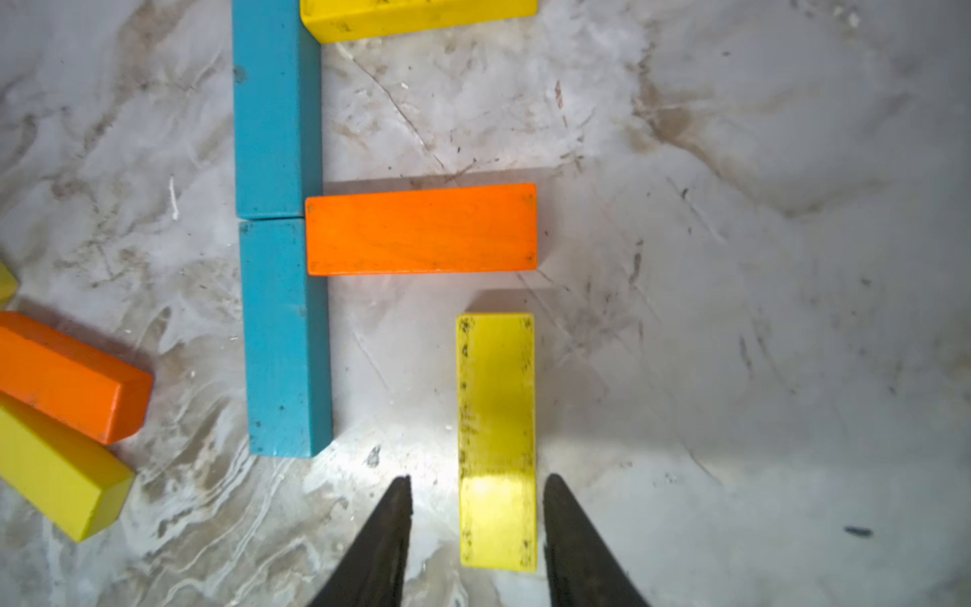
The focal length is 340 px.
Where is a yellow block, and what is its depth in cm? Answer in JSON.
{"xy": [493, 338], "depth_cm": 12.1}
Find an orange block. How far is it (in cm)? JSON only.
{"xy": [467, 228], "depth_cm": 12.3}
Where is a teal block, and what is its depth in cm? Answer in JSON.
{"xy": [284, 296], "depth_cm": 13.4}
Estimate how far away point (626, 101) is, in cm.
12.6
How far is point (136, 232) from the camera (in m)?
0.162
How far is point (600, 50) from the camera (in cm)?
12.7
